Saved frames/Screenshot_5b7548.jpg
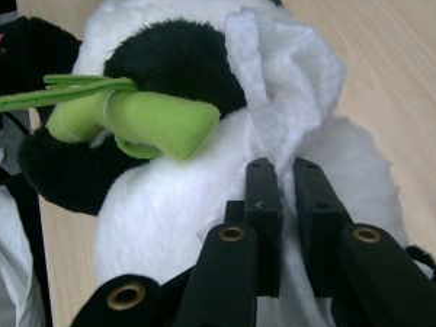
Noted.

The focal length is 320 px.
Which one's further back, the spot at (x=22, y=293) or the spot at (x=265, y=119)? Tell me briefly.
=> The spot at (x=22, y=293) is further.
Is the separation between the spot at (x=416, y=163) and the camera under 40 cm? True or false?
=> true
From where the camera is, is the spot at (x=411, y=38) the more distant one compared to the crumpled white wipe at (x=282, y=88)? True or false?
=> true
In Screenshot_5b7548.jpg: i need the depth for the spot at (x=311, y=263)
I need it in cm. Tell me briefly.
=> 7.5 cm, roughly.
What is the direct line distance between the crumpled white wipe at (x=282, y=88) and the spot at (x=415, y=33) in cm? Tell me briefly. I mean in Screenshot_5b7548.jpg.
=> About 20.0 cm apart.
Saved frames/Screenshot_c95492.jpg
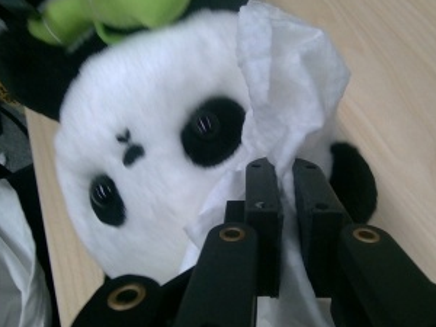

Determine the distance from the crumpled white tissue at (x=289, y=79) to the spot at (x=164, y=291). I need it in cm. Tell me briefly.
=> The distance is about 7.2 cm.
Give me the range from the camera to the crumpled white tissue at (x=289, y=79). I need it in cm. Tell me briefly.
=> 9.9 cm, roughly.
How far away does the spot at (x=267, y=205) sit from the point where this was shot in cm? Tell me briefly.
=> Estimated at 7.5 cm.
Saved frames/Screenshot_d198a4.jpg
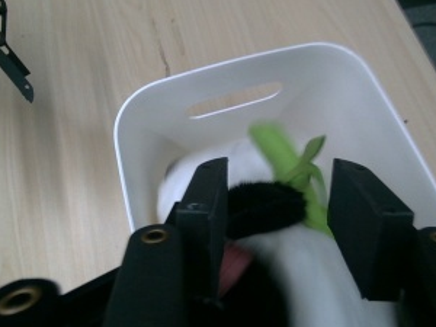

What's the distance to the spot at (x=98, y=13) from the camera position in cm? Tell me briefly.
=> I'd say 41.2 cm.
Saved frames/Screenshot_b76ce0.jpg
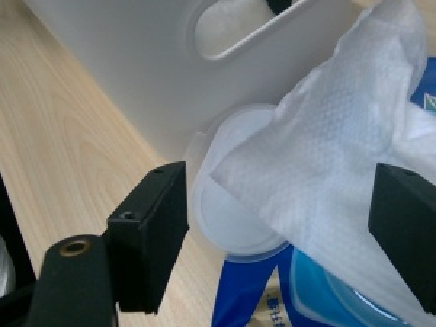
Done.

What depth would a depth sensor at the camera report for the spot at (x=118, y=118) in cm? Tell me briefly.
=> It's about 28.1 cm away.
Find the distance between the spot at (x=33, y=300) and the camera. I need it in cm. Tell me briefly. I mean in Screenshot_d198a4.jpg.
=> It's roughly 5.9 cm from the lens.
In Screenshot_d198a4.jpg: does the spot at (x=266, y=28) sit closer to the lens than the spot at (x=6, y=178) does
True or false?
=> false
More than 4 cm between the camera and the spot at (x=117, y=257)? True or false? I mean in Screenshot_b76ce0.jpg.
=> true
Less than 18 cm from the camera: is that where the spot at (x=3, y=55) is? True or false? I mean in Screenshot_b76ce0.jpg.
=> false
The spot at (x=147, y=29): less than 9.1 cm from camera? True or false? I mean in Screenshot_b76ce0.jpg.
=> false
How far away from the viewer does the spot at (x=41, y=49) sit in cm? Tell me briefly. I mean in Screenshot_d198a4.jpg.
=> About 39.5 cm.
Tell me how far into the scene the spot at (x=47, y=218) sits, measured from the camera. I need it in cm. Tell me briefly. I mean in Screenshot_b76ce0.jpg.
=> About 24.3 cm.
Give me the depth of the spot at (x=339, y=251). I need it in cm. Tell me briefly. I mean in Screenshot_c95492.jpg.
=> Roughly 6.6 cm from the viewpoint.
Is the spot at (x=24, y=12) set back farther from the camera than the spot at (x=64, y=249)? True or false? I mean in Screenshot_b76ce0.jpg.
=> true
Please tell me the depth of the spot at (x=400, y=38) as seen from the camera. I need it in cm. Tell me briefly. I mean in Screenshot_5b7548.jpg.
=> It's roughly 23.6 cm from the lens.
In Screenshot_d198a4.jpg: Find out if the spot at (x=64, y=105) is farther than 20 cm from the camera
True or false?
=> true
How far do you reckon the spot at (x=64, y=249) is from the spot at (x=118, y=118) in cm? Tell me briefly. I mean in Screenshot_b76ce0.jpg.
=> That's roughly 22.6 cm.
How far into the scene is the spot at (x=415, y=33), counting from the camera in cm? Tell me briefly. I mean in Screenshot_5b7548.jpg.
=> I'd estimate 23.5 cm.
